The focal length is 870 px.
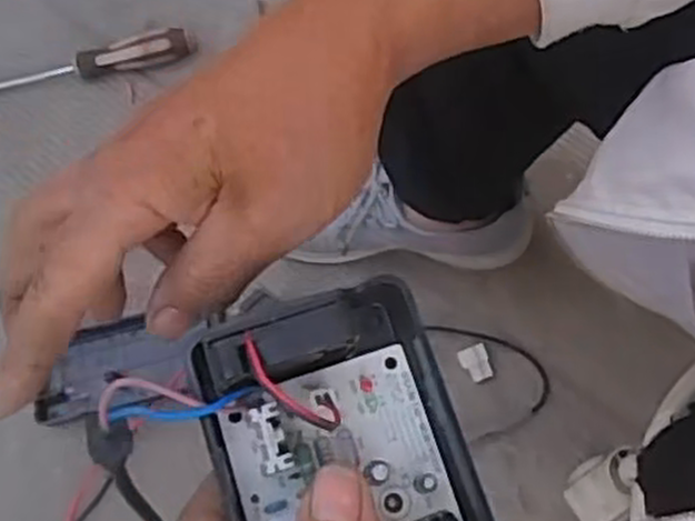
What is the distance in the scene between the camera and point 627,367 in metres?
0.732

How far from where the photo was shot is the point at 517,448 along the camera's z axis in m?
0.711

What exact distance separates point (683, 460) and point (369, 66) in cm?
43.3

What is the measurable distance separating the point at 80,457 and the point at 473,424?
12.37 inches

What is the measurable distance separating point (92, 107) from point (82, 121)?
17 mm

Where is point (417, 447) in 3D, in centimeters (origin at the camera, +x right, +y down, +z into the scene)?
(2.1, 5.5, 27.0)

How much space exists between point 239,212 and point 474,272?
0.526m

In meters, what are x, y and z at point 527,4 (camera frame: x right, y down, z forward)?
(0.058, -0.082, 0.269)

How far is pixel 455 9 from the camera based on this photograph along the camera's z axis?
10.11 inches

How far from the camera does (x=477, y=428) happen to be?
71.4cm

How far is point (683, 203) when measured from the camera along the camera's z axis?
308mm

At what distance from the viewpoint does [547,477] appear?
0.708m

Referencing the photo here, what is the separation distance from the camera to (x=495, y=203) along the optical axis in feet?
2.208

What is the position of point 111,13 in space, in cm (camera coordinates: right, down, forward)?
(-23.7, -25.0, 85.7)

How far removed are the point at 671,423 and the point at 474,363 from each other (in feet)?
0.587

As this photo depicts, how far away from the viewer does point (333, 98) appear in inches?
9.64

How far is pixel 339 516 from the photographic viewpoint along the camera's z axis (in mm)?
220
